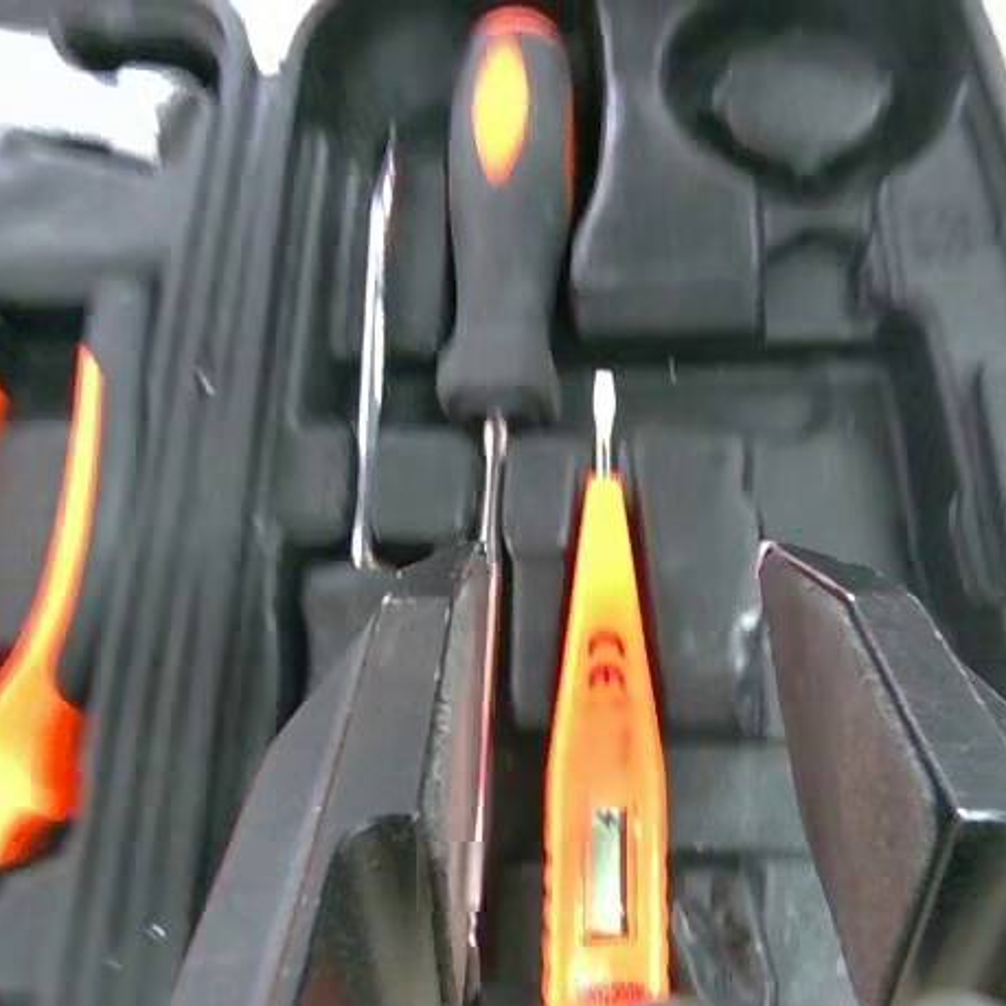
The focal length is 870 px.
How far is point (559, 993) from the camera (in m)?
0.114
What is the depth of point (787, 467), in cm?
15.5
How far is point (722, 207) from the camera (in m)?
0.164
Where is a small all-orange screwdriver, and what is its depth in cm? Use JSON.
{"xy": [601, 726], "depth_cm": 12.7}
